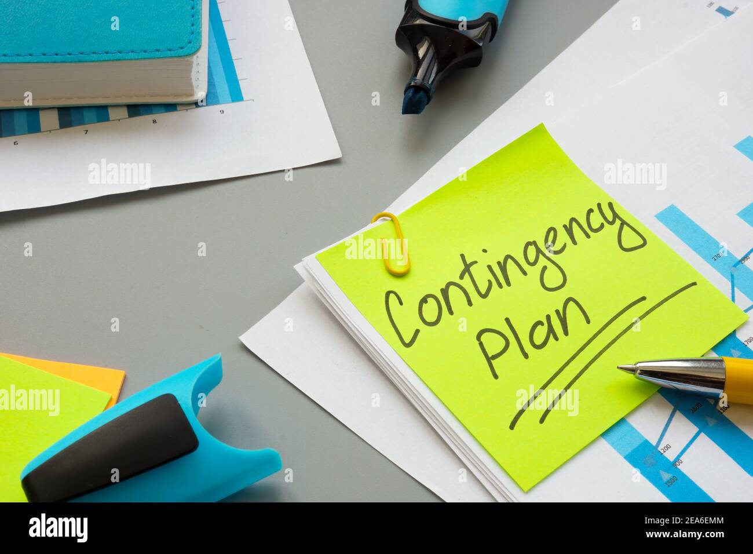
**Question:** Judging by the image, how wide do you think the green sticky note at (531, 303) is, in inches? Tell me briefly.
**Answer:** The real width of the green sticky note at (531, 303) is roughly 3 inches.

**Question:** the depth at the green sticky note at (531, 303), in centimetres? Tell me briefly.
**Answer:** Measured from the camera, the green sticky note at (531, 303) is 25 centimetres away.

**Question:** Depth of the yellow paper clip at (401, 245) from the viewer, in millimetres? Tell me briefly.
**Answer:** The yellow paper clip at (401, 245) sits 256 millimetres from the camera.

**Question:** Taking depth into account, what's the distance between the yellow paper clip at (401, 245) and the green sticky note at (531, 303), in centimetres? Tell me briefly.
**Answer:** The yellow paper clip at (401, 245) and the green sticky note at (531, 303) are 4 centimetres apart.

